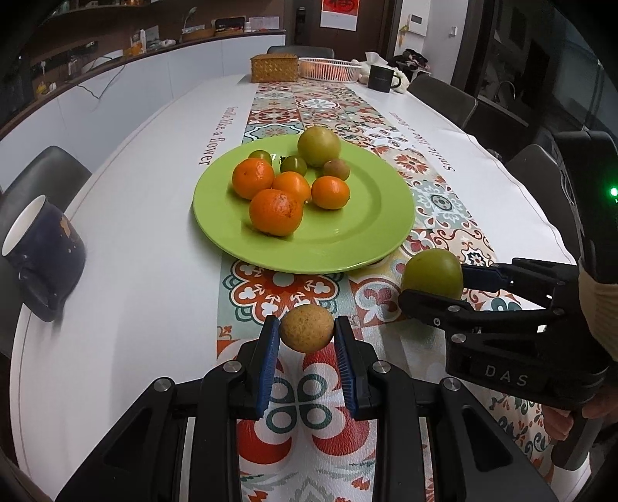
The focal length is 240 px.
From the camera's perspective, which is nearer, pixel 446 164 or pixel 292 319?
pixel 292 319

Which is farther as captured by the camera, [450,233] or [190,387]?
[450,233]

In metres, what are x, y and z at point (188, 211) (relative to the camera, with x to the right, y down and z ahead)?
(-0.120, -0.052, 0.217)

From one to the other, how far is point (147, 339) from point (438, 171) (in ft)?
1.353

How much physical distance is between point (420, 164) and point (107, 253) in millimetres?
420

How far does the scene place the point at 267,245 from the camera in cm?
17.7

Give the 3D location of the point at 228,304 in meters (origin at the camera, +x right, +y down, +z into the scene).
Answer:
(-0.056, 0.030, 0.162)

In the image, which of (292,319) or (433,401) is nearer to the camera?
(433,401)

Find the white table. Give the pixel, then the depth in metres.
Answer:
[128,270], 0.171 metres

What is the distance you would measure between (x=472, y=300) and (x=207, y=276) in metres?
0.229

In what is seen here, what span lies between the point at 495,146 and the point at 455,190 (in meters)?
2.274

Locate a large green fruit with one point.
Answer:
(319, 146)

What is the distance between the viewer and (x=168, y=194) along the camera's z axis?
234 millimetres

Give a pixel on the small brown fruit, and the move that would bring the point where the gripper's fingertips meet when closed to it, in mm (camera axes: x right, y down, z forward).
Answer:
[306,328], offset (0, -4, -22)

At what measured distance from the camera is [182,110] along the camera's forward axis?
1.462 feet

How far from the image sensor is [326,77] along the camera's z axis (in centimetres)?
64.7

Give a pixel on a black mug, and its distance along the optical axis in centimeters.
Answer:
(381,77), 60.2 centimeters

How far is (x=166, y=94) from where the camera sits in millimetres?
1166

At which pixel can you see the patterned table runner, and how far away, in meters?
(317, 456), 0.106 meters

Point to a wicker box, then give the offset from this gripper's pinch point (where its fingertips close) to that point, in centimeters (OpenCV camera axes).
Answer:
(274,68), offset (-10.2, -66.4, 44.7)

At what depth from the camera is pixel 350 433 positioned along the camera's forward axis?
11.5 cm

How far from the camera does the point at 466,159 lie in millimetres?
363

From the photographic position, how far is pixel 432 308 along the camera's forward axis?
125 millimetres
